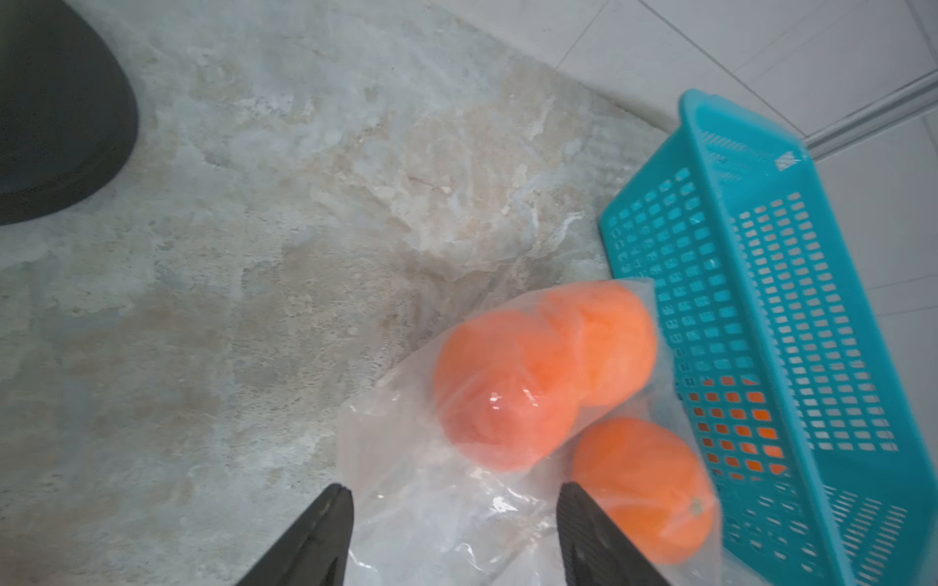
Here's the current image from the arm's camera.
Prompt: Would the teal basket at (721, 222) mostly fit inside a crop of the image's left half?
Response: no

Prompt: Would the free orange at (640, 470) sit on the left once the photo is rotated through 180 degrees?
Response: yes

